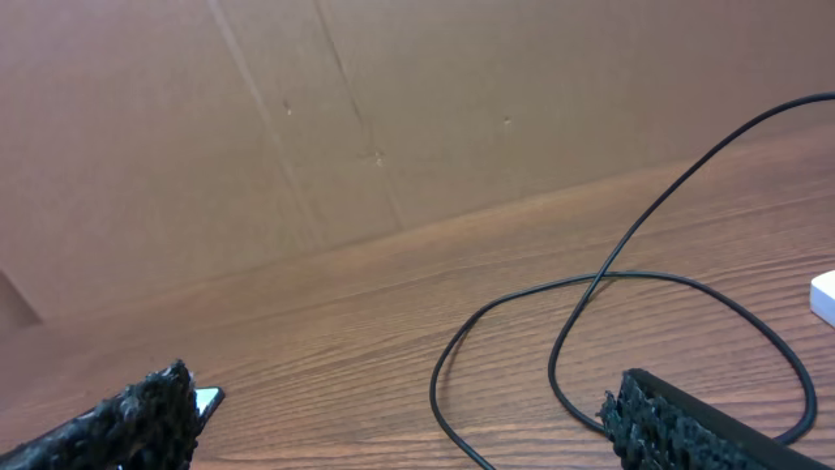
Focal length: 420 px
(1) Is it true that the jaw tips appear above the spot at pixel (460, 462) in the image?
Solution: yes
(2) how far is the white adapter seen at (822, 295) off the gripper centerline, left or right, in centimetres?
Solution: right by 27.0 cm
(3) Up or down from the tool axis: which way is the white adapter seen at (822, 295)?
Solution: down
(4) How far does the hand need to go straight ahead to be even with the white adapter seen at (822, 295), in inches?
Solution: roughly 6.6 in
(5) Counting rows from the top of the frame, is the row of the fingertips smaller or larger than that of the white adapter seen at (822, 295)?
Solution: larger
